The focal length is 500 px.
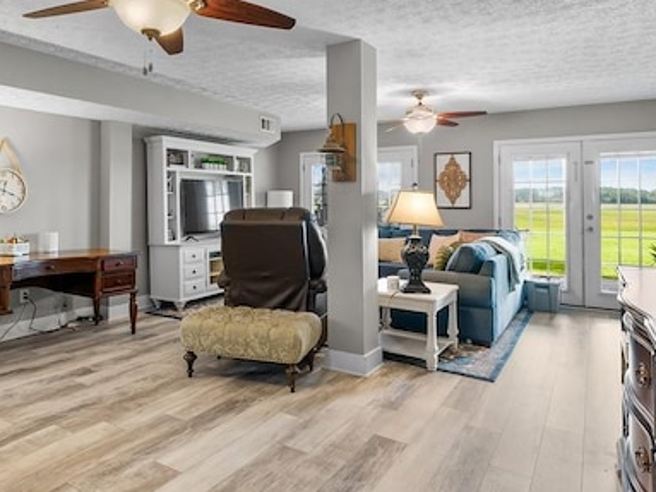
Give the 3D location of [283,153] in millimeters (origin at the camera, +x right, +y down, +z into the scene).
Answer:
(-743, -1467, 7939)

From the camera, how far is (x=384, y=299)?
3.91 m

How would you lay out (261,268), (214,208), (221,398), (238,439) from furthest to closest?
(214,208) > (261,268) > (221,398) > (238,439)

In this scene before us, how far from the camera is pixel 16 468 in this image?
213cm

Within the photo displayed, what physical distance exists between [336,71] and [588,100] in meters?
3.57

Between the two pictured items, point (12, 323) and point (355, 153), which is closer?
point (355, 153)

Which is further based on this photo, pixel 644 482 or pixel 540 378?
pixel 540 378

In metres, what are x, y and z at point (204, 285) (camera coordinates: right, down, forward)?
(-1.50, 0.48, 5.87)

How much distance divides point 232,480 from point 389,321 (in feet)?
8.48

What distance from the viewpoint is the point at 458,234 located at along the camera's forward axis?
20.2 feet

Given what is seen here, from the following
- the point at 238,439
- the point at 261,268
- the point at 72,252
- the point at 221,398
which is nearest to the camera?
the point at 238,439

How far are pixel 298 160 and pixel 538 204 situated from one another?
3377 mm

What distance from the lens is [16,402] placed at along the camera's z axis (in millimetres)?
2866

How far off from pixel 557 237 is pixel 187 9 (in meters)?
5.52

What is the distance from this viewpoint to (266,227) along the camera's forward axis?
3.55 m

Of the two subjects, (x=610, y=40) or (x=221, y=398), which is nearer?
(x=221, y=398)

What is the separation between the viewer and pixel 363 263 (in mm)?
3614

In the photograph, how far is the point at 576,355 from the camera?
4.32 metres

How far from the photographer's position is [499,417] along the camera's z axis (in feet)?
9.89

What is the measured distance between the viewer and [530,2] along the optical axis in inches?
120

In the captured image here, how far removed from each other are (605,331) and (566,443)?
2.79m

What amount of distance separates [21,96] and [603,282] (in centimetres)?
627

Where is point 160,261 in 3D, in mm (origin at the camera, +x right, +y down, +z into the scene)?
(-1968, 182, 5613)
